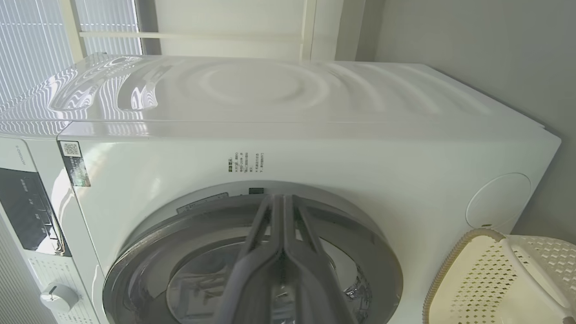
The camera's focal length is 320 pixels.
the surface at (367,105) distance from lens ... 549 mm
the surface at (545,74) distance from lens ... 533 mm
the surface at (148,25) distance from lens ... 1253 mm
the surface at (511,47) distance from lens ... 604 mm
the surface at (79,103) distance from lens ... 467 mm
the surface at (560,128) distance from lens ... 506 mm
